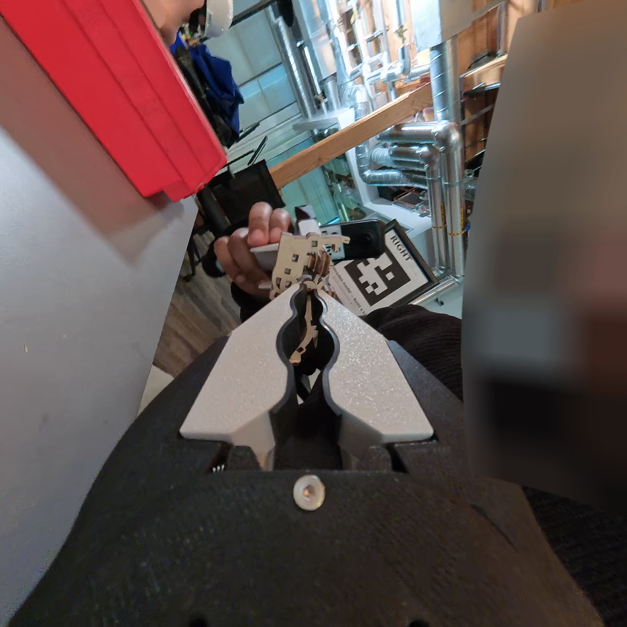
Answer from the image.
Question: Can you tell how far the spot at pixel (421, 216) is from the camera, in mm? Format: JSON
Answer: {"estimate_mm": 3444}

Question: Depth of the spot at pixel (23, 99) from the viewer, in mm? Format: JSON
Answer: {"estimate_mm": 190}

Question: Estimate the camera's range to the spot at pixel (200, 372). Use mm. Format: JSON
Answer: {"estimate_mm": 81}

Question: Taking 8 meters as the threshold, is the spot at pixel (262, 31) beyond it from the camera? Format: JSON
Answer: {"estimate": false}

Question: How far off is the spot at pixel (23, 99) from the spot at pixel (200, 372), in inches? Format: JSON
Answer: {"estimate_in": 10.6}

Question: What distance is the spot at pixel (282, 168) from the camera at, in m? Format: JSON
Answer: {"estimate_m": 2.631}

